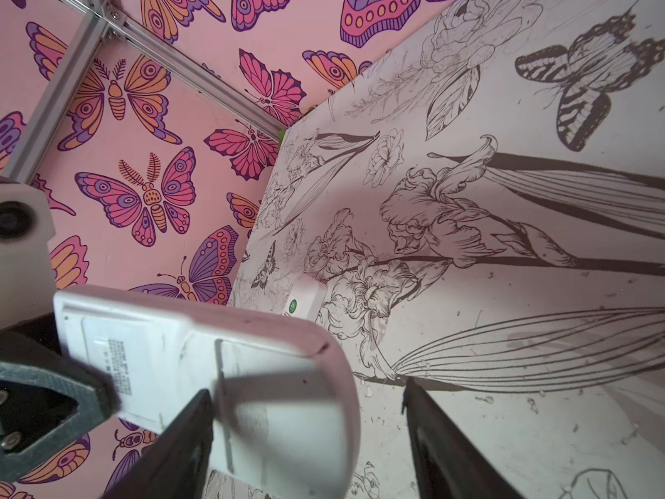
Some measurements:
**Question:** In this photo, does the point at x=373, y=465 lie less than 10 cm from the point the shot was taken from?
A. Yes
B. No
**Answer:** B

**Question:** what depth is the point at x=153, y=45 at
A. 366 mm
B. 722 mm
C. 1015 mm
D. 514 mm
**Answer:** D

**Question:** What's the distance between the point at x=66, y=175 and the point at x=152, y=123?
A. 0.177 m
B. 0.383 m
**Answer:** A

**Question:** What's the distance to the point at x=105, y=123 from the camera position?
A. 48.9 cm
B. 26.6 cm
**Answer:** A

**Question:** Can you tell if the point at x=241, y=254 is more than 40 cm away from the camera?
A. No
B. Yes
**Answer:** B

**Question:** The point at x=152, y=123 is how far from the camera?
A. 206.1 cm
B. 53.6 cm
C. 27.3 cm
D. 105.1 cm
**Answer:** B

